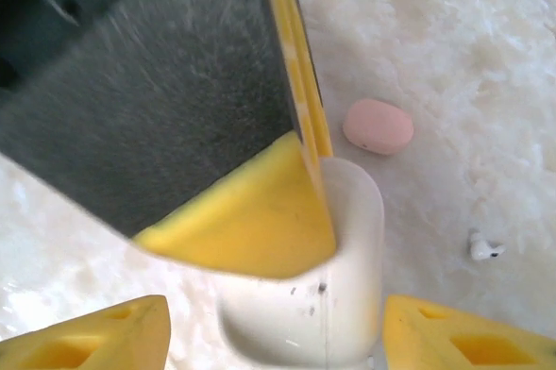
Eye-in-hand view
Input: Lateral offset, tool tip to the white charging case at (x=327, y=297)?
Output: right: 1.2 centimetres
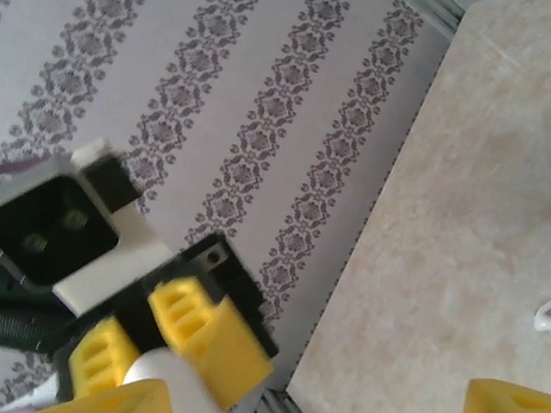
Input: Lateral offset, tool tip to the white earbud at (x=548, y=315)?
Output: right: 20.3 centimetres
